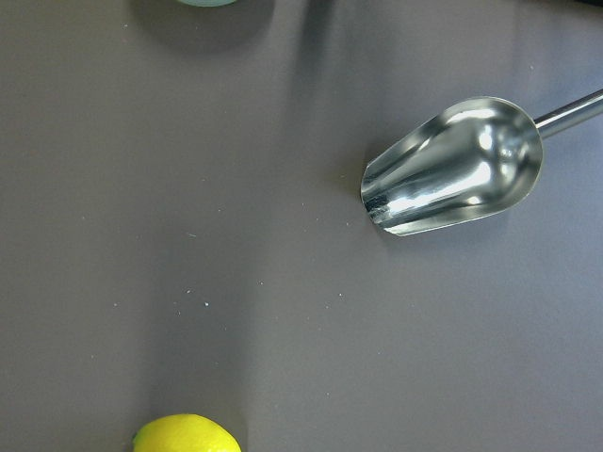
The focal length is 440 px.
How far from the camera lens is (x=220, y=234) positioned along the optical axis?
0.390m

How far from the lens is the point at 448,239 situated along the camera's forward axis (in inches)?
15.53

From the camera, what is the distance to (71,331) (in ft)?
1.258

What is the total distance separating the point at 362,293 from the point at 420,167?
123 mm

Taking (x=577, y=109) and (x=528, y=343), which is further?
(x=528, y=343)

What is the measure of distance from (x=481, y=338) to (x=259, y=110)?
0.287 metres

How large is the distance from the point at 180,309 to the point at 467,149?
0.941ft

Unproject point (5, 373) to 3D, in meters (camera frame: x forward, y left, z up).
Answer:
(0.380, 0.261, -0.131)

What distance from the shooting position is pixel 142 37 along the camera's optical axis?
1.304ft

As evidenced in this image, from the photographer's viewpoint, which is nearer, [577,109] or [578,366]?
[577,109]

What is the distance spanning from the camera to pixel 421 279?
0.392m

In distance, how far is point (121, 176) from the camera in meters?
0.391

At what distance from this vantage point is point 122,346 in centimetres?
38.4

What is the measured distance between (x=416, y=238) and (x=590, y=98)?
0.186m

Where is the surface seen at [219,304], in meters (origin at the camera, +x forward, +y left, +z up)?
(0.387, 0.074, -0.071)

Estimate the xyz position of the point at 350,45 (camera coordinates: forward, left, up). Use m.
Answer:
(0.401, -0.044, 0.165)

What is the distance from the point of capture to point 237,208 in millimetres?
392

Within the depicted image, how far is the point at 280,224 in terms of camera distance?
1.286 feet

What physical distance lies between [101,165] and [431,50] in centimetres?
31.9

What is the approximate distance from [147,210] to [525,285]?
34.7cm
